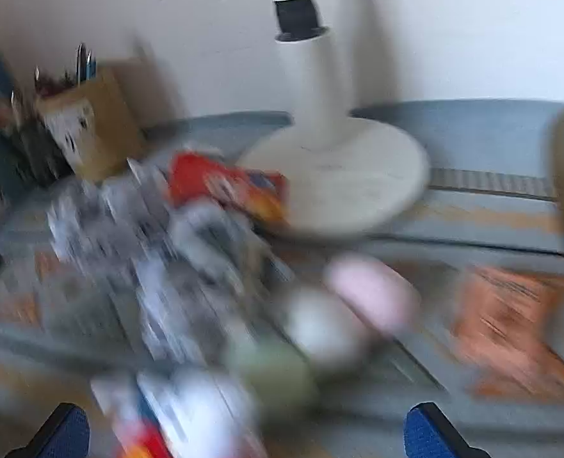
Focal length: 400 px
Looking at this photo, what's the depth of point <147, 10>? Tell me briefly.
That's 0.348 m.

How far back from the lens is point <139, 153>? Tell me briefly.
Estimated at 0.437 m.

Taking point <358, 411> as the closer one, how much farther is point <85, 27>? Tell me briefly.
Close to 0.184 m.

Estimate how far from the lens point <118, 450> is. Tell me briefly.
It's 0.191 m away.

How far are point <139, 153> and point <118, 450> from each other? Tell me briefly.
My estimate is 0.338 m.

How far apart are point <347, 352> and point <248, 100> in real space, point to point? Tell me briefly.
My estimate is 0.299 m.

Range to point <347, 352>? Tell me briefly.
About 0.194 m.

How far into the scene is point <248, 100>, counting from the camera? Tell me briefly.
Depth: 0.405 m.

